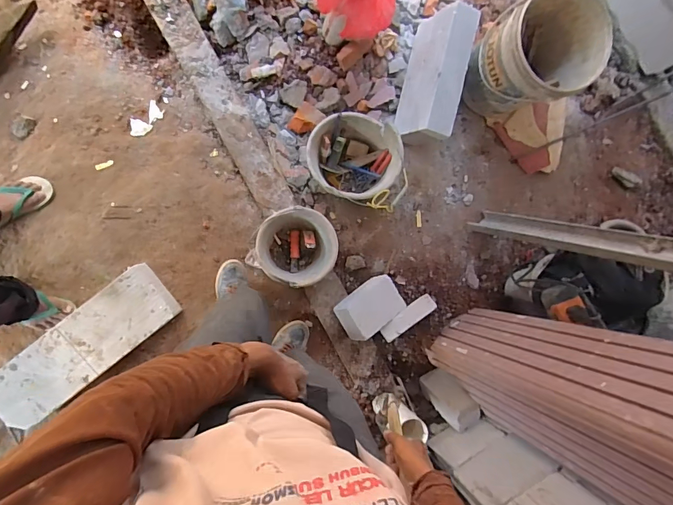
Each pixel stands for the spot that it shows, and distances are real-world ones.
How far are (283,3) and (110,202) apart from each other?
0.899m

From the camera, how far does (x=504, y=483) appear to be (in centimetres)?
109.8

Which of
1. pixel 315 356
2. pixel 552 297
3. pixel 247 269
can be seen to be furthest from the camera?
pixel 315 356

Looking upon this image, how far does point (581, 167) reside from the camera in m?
1.591

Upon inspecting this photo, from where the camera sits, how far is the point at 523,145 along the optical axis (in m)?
1.524

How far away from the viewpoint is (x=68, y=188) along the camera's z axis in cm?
125.9

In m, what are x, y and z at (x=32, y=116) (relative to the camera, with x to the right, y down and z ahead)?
(-1.024, -0.457, 1.249)

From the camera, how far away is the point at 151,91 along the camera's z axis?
132.9 cm

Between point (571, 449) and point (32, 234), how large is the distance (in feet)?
5.278

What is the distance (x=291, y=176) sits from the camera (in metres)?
1.352

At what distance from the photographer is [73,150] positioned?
128.0 centimetres

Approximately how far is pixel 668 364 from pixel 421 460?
1.622 feet

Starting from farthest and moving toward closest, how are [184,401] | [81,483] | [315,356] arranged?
[315,356] > [184,401] > [81,483]

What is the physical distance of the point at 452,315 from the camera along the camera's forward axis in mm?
1477

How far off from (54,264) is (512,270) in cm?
160.3

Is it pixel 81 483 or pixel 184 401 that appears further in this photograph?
pixel 184 401

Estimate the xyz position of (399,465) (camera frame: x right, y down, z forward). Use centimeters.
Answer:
(10.4, 36.2, 68.6)

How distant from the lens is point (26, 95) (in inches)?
49.00

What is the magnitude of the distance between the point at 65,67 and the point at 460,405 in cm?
177.3

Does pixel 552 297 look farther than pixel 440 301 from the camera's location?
No

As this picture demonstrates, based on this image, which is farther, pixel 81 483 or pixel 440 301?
pixel 440 301

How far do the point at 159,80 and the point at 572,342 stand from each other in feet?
4.822

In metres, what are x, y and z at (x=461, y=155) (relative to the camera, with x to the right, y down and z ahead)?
(0.460, -0.361, 1.524)
